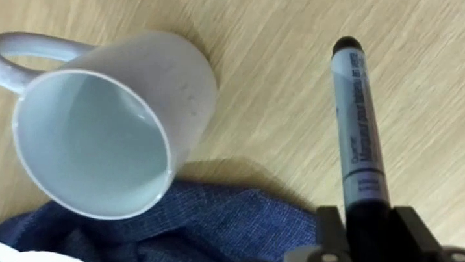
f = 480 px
Prompt: How wide is the cup where the fingers would close on it (cm)? Answer in JSON.
Response: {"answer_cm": 11.2}

